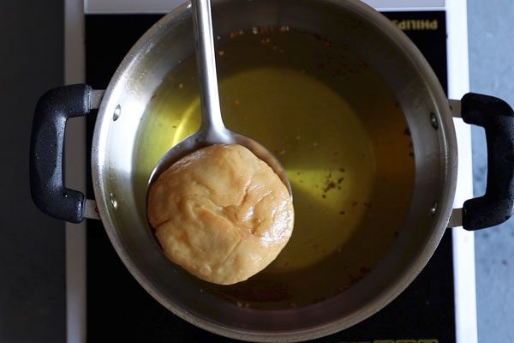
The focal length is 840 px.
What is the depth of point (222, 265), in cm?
56.3
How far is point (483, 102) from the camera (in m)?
0.53
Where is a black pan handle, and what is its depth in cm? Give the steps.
Position in the image: (55, 151)
Endpoints: (51, 216), (60, 87)
Size in pixels = √((60 − 51)² + (216 − 87)²) = 129 px
Actual size ≈ 8.2 cm
Depth = focal length × actual size ÷ size in pixels = 840 × 8.2 ÷ 129 = 53.4 cm
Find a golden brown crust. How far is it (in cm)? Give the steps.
Position in the image: (220, 213)
Endpoints: (150, 189), (289, 236)
Size in pixels = √((289 − 150)² + (236 − 189)²) = 147 px
Actual size ≈ 9.9 cm
Depth = focal length × actual size ÷ size in pixels = 840 × 9.9 ÷ 147 = 56.6 cm
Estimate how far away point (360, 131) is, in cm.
63.6
